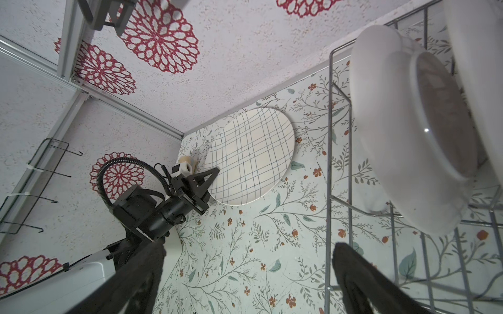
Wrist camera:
[request] What's the camera's distance to the cream grid-lined plate near (250,154)? [mm] Reply in plain English.
[reply] Close to 468 mm.
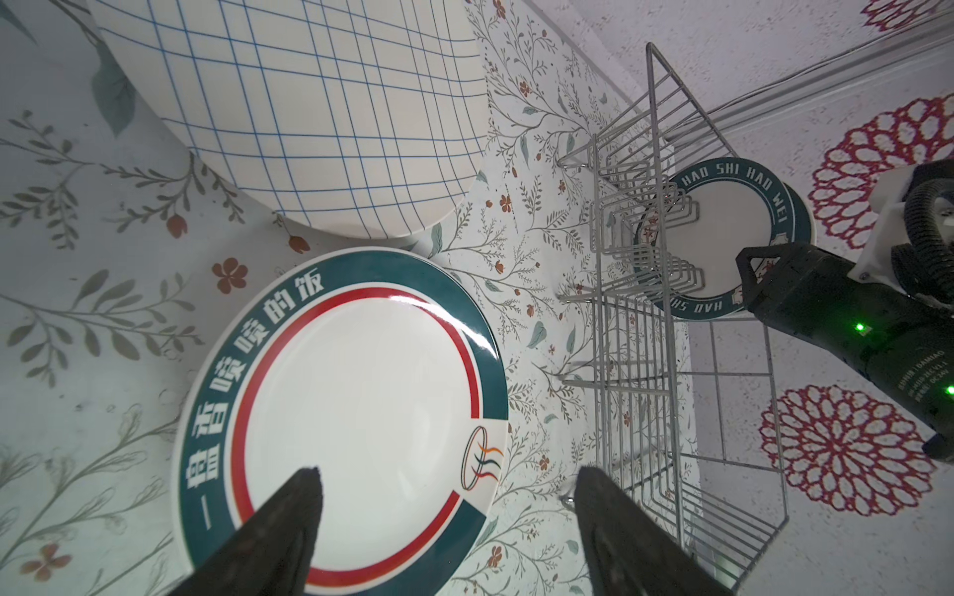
[request] What's the camera's distance to the flat plate near (361,403)? [mm] Reply in plain English.
[reply] Close to 209 mm.
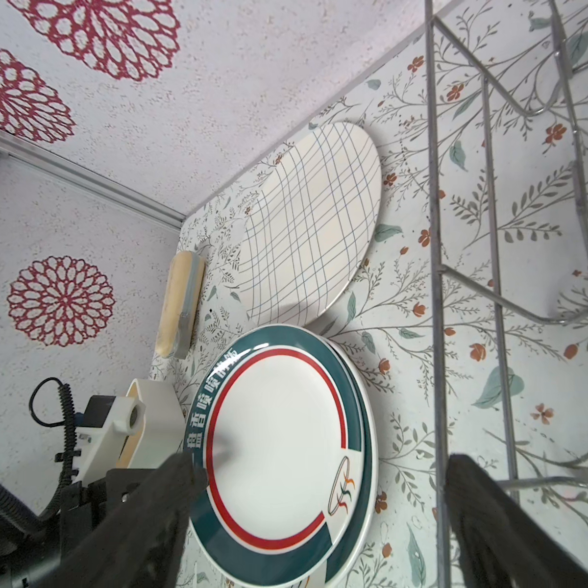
[request] What's the camera's distance to the cream grid plate near (311,229)? [mm] Reply in plain English.
[reply] Close to 409 mm.
